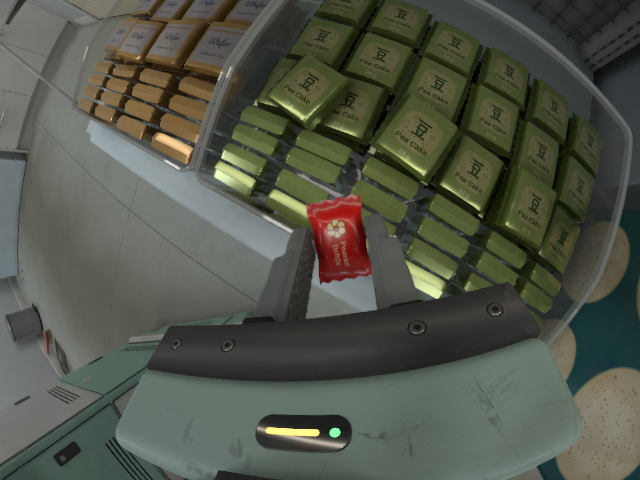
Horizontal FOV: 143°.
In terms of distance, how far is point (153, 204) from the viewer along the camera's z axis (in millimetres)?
806

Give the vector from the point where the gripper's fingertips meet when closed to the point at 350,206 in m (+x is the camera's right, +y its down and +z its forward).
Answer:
(0.006, -0.017, -0.004)

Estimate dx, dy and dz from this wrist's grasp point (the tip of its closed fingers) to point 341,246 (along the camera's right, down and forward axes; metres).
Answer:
(0.001, 0.006, -0.007)

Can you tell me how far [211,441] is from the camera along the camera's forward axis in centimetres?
3.9

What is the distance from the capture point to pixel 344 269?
152 mm

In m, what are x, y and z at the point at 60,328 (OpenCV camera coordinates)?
(-1.902, 0.649, 1.105)

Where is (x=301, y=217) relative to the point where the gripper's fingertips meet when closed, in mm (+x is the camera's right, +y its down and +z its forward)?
(-28, -18, 84)

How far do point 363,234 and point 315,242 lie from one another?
28 millimetres

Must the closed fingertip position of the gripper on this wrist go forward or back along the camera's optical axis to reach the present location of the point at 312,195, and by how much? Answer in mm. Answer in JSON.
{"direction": "forward", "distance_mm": 80}

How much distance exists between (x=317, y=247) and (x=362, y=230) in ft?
0.092

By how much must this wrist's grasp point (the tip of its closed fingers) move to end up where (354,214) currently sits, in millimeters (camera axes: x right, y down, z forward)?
(8, -12, -8)

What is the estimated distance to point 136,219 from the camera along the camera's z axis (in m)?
0.829

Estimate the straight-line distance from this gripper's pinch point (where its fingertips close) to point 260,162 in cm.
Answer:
13.3

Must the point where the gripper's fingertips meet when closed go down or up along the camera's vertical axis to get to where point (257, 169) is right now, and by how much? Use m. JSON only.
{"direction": "up", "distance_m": 0.066}

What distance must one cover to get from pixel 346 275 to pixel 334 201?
0.045m

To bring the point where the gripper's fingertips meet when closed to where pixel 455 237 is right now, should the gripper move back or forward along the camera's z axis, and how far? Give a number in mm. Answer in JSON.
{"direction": "forward", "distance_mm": 62}

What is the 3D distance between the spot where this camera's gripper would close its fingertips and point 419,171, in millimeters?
105

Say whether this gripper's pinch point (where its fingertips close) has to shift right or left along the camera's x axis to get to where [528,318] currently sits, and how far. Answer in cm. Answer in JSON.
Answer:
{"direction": "right", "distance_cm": 3.8}

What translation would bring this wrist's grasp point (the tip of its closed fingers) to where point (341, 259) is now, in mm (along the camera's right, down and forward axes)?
(1, 14, -6)

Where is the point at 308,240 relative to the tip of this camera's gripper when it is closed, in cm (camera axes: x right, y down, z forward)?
(-1.8, 0.3, -0.8)
